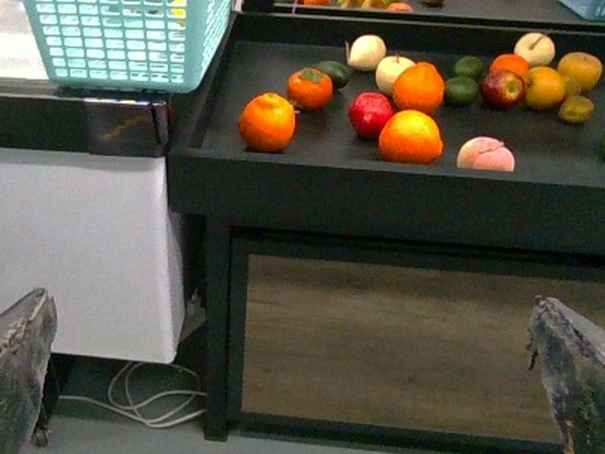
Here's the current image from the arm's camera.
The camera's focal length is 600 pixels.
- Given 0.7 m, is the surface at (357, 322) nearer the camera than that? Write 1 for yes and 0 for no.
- 0
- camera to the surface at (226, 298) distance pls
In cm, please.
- 90.1 cm
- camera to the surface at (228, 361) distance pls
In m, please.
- 0.952 m
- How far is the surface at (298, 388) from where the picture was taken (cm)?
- 97.5 cm
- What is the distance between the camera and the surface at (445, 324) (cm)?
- 91.3 cm
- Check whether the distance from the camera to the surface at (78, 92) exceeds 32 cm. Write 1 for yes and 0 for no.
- 1
